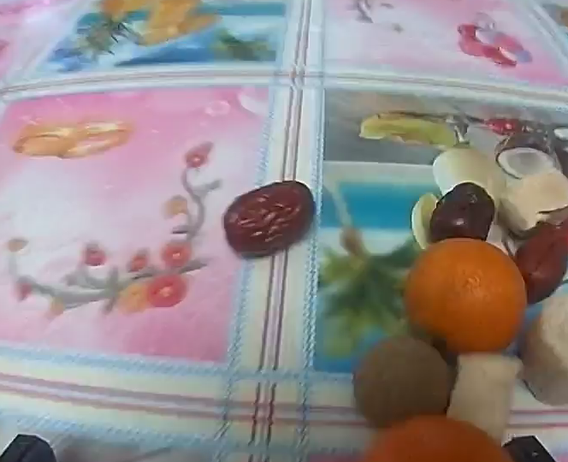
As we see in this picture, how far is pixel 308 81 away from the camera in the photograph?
22.1 centimetres

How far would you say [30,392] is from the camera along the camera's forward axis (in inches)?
4.96

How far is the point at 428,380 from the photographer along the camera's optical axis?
109 millimetres

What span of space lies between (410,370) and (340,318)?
0.109 ft

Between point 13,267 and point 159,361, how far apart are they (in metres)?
0.065

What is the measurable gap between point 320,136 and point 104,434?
0.128 meters

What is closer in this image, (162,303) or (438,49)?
(162,303)

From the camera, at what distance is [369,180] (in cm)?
17.8

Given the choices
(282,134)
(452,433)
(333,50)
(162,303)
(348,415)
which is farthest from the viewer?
(333,50)

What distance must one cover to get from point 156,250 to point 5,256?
0.054 m

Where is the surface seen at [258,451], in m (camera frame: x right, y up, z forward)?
(-0.006, -0.051, 0.116)

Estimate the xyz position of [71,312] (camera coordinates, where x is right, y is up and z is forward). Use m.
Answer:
(-0.062, -0.023, 0.144)

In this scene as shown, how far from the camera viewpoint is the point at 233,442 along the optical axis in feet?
0.386

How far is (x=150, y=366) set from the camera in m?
0.132

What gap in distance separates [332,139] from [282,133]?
1.9 cm

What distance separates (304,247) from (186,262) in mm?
36

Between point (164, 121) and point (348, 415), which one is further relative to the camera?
point (164, 121)

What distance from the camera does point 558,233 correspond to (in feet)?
0.473

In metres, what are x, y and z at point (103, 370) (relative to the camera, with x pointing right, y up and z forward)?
(-0.048, -0.036, 0.131)

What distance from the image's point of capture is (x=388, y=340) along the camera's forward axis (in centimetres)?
11.8

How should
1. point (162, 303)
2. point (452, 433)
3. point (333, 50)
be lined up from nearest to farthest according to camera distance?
1. point (452, 433)
2. point (162, 303)
3. point (333, 50)

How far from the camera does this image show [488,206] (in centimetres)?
15.0
